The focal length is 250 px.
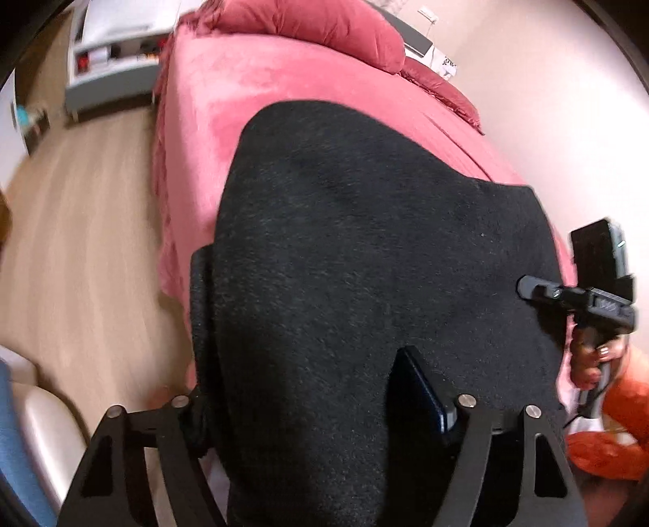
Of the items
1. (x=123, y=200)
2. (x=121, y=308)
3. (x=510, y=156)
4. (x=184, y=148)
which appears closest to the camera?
(x=184, y=148)

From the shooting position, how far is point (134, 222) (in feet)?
1.825

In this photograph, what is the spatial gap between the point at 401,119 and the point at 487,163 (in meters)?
0.386

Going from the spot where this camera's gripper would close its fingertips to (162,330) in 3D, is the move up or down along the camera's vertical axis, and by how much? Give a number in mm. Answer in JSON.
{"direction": "down", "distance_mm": 79}

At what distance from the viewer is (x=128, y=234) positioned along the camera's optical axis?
1.754ft

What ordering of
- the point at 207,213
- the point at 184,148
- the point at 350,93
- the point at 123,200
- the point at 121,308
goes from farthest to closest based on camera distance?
the point at 123,200 → the point at 121,308 → the point at 350,93 → the point at 184,148 → the point at 207,213

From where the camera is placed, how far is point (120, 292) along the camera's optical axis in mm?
465

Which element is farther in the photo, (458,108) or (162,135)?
(458,108)

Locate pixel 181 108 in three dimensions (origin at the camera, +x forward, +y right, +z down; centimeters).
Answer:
(20.0, -16.3, -20.0)

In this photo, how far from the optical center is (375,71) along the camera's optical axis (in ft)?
1.963

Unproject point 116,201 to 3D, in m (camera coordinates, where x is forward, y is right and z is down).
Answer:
(0.553, -0.649, -0.252)

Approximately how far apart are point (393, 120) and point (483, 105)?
235.7 cm

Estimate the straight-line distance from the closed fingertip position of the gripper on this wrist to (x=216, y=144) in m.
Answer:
0.172

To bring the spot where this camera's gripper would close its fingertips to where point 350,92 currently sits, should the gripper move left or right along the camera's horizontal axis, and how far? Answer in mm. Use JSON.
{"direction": "right", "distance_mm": 46}

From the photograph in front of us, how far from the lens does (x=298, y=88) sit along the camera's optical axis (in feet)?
0.831

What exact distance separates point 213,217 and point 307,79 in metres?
0.301

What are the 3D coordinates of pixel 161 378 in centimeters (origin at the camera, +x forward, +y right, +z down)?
(43.1, -35.2, 21.4)

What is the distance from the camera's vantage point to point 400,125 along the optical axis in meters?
0.312

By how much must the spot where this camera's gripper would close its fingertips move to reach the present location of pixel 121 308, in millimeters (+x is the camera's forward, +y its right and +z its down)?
(322, -482, 32)

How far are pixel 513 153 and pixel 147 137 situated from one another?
8.529ft

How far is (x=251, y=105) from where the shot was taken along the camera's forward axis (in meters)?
0.200

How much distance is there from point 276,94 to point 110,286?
58.1 cm

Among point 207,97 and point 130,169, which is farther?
point 130,169

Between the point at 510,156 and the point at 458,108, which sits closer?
the point at 458,108

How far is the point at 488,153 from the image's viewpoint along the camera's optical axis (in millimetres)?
674

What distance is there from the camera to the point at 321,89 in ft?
0.907
